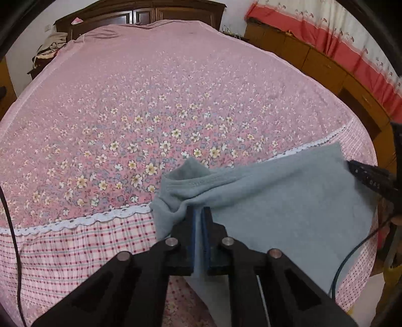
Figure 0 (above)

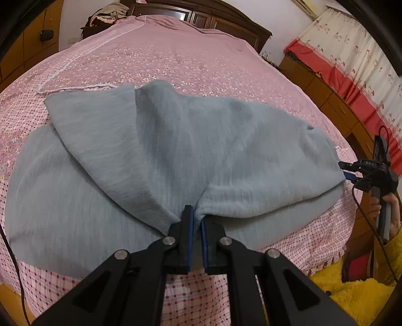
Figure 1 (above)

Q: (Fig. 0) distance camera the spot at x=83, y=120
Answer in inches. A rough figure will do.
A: 7
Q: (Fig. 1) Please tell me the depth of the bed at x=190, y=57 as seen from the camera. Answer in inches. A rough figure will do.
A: 16
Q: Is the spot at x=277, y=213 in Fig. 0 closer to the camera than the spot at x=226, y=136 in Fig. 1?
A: Yes
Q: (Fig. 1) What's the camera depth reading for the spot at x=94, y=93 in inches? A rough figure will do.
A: 6
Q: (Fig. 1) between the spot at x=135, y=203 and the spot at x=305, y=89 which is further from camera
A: spot at x=305, y=89
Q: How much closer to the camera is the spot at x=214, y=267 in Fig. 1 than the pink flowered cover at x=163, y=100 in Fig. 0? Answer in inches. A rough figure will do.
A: 6
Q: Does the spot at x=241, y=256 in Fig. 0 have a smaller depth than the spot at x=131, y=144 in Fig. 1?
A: Yes
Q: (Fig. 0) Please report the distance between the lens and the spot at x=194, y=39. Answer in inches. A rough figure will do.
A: 25
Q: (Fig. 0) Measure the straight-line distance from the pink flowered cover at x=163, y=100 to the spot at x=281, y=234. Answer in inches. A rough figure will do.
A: 9
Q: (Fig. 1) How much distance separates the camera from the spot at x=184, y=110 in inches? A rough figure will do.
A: 7
